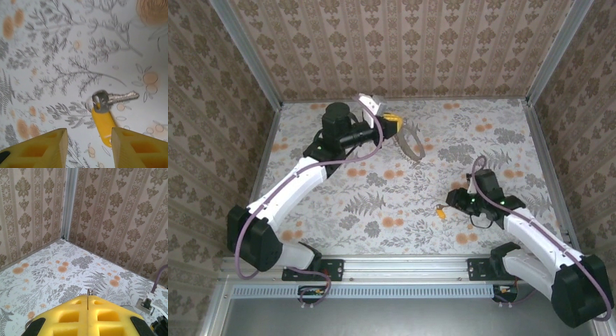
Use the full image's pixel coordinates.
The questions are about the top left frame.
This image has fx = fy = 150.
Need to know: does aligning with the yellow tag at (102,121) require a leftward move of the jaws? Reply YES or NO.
NO
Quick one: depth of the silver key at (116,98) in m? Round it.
0.15 m.
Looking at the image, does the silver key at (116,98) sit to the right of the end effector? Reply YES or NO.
YES
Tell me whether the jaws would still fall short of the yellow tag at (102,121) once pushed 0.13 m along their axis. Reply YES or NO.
NO
